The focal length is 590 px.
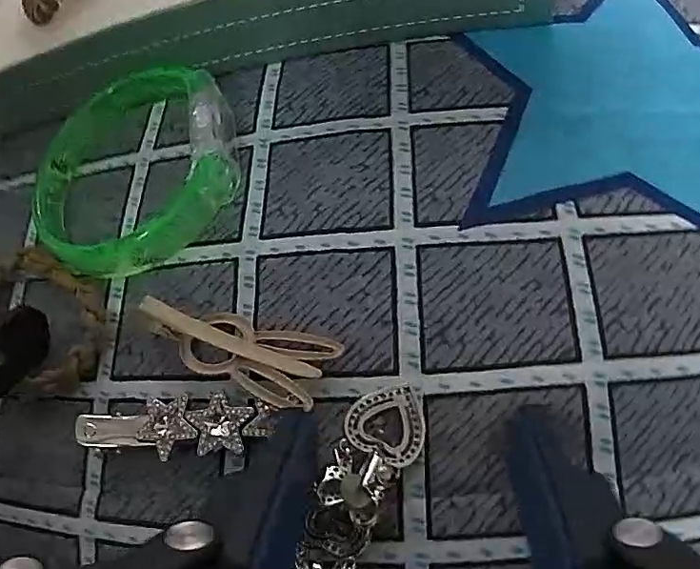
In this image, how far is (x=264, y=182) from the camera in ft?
0.556

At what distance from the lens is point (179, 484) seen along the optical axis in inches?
5.35

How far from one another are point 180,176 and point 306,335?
72mm

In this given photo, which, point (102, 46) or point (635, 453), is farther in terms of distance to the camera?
point (102, 46)

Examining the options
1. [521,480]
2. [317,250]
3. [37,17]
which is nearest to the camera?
[521,480]

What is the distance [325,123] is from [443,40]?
5.0 cm

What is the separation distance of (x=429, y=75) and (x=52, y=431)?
15.6 cm

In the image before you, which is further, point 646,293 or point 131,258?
point 131,258

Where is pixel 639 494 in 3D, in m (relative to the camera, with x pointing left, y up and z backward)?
(-0.063, -0.047, -0.113)

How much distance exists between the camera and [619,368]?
12.6 centimetres

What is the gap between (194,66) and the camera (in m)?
0.189

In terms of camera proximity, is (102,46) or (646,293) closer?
(646,293)

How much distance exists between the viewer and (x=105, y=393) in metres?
0.152

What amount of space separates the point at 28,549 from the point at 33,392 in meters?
0.046

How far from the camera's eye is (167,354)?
153 mm

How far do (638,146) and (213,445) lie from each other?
5.47 inches

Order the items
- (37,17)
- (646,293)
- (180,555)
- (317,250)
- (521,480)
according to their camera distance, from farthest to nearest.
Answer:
(37,17), (317,250), (646,293), (521,480), (180,555)

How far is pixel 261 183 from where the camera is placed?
0.170m

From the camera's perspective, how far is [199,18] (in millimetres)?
169

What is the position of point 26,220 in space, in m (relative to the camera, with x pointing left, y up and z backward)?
(0.117, 0.022, -0.188)

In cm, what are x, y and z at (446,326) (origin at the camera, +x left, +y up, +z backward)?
(-2.3, -1.0, -13.9)

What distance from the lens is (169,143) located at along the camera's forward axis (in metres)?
0.186

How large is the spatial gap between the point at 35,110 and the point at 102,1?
75 mm
